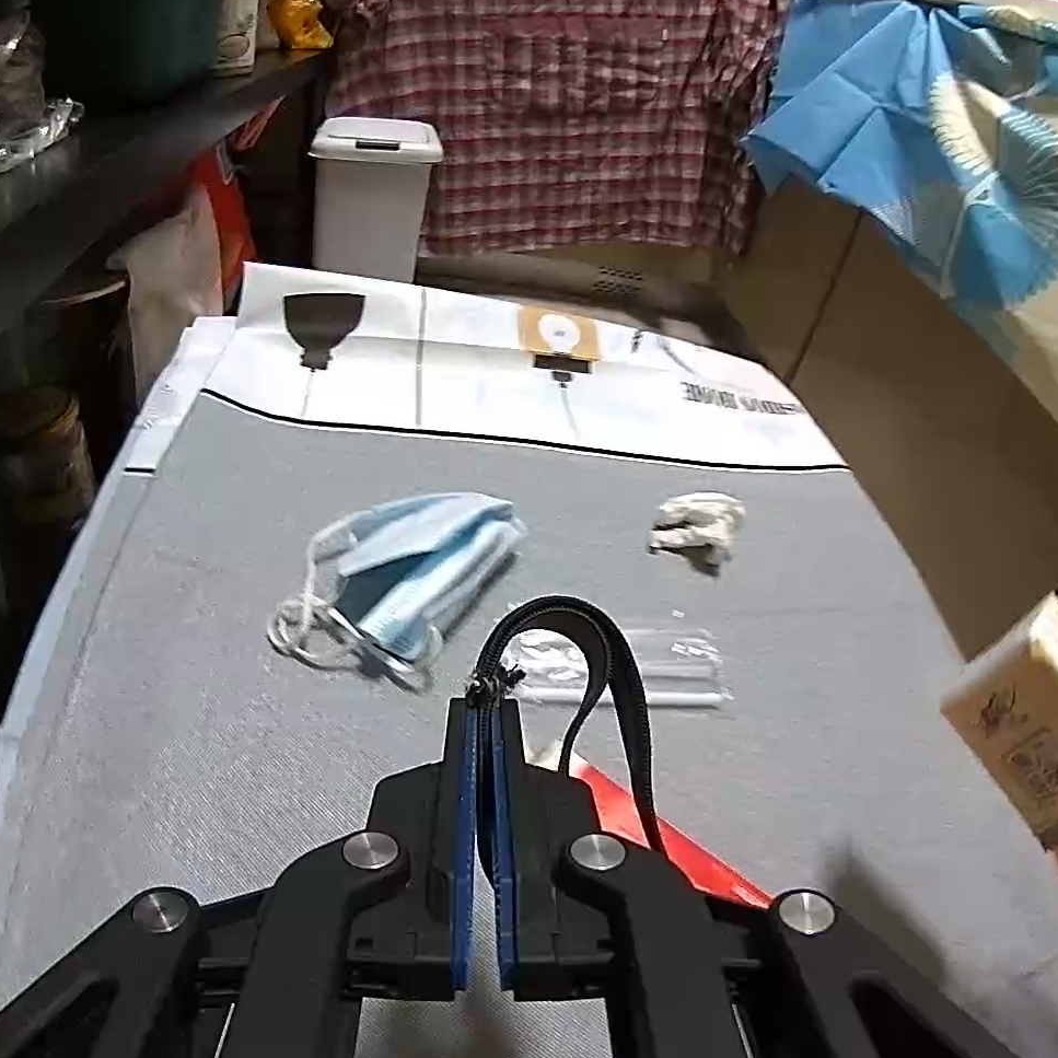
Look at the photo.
Operator: To grasp the crumpled white tissue, what opening width is needed?
Robot: 44 mm.
Operator: Of the two, the grey mat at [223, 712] and the crumpled white tissue, which one is farther back?
Robot: The crumpled white tissue.
Operator: distance the crumpled white tissue at [692, 520] and the white lidded bin at [372, 194]
Robot: 796 mm.
